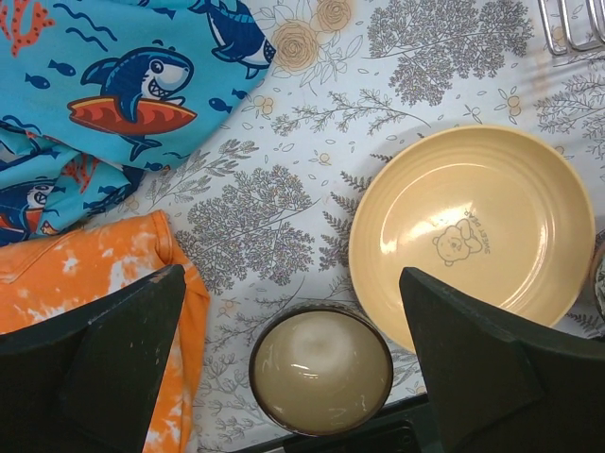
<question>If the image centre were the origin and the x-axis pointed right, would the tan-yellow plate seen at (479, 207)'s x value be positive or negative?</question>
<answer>positive</answer>
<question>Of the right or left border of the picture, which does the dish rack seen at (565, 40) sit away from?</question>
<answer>left</answer>
